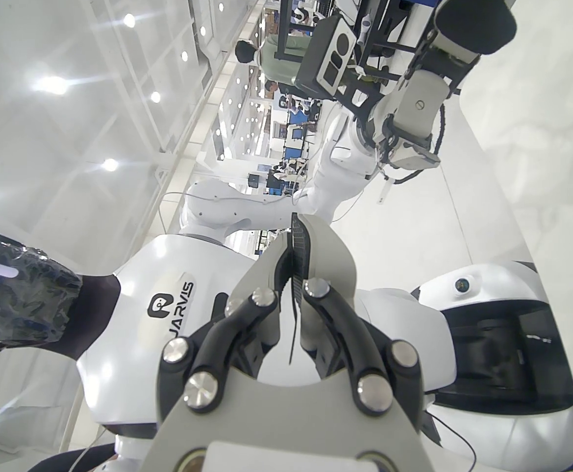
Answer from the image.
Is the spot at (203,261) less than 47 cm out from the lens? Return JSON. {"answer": true}
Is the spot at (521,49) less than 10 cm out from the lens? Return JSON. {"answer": false}
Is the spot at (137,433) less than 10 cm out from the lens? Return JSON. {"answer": false}
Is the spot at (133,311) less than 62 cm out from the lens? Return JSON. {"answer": true}
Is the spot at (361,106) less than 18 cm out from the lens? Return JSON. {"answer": false}
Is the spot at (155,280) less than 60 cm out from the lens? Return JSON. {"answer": true}
